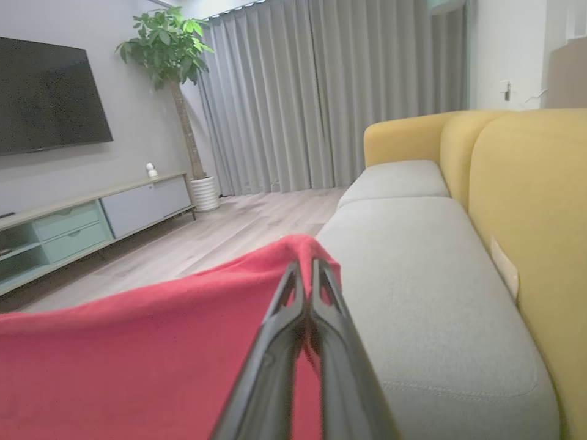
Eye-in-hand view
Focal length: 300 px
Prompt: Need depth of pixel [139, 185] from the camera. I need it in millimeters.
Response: roughly 2556 millimeters

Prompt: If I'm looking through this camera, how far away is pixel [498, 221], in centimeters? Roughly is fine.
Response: roughly 80 centimeters

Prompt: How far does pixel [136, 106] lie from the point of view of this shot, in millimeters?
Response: roughly 3004 millimeters

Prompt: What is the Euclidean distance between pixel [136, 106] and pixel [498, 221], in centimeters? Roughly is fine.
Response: roughly 321 centimeters

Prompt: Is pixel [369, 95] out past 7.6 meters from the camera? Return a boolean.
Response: false

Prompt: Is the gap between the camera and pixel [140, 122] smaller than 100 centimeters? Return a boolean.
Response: false

